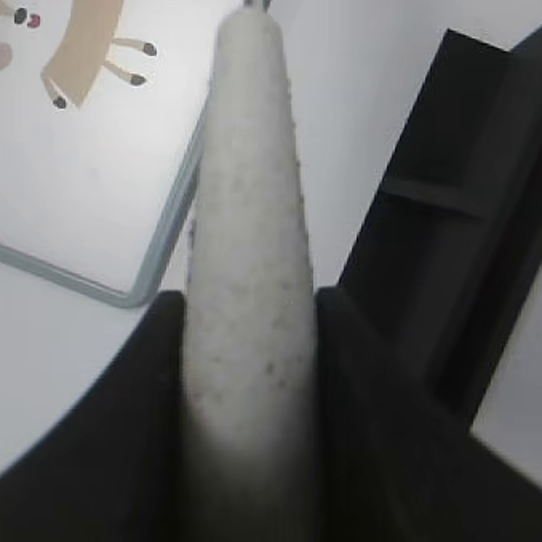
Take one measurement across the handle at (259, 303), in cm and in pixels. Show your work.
True span: about 1.7 cm
Endpoints: (186, 305), (314, 303)
Span in the image = sqrt((314 - 186)^2 + (305 - 303)^2) = 128 px
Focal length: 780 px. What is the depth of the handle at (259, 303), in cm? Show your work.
Distance = focal length * true span / span in the image = 780 * 1.7 / 128 = 10.4 cm
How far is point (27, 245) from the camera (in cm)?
37.8
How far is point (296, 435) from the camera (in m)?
0.094
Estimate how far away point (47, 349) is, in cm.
38.2
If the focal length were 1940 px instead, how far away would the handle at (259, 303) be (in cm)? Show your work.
Distance = focal length * true span / span in the image = 1940 * 1.7 / 128 = 25.8 cm
